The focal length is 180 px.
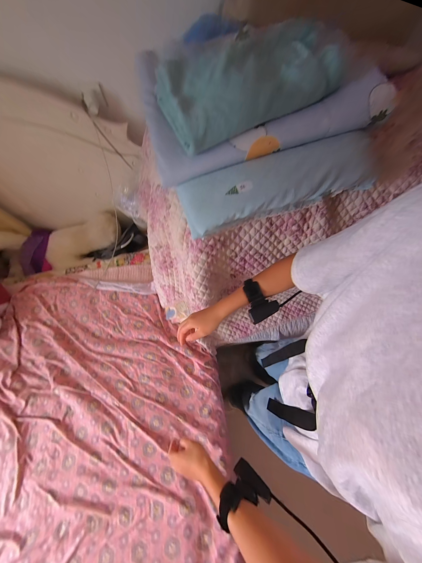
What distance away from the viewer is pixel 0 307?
0.888m

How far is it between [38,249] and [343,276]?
158.4cm

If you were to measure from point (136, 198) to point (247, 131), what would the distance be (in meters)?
0.706

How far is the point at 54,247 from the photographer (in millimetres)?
1127

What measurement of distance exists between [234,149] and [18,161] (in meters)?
1.104

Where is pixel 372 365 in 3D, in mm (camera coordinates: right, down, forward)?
(163, 85, 186)

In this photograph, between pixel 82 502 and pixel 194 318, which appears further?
pixel 82 502

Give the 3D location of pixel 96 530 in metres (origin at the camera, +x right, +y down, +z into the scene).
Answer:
(-0.370, 0.802, 0.594)

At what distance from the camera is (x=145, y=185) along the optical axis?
814mm

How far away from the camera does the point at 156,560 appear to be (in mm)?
568

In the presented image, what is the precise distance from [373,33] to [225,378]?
6.939 ft

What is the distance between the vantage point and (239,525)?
282 mm

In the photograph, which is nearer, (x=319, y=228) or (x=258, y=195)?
(x=258, y=195)

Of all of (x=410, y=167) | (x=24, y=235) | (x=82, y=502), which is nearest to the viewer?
(x=410, y=167)

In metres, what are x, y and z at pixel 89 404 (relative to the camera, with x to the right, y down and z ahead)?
(-0.486, 0.494, 0.739)

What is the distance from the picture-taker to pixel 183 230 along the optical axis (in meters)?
0.523

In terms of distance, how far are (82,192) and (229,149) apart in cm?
105.6

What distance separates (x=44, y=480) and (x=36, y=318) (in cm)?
63.0

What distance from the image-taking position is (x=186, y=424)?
2.349 ft

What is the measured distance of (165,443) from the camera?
0.682 metres

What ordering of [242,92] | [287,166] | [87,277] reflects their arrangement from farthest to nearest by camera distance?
1. [87,277]
2. [287,166]
3. [242,92]

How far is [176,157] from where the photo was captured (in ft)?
1.250

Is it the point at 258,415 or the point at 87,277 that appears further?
the point at 87,277
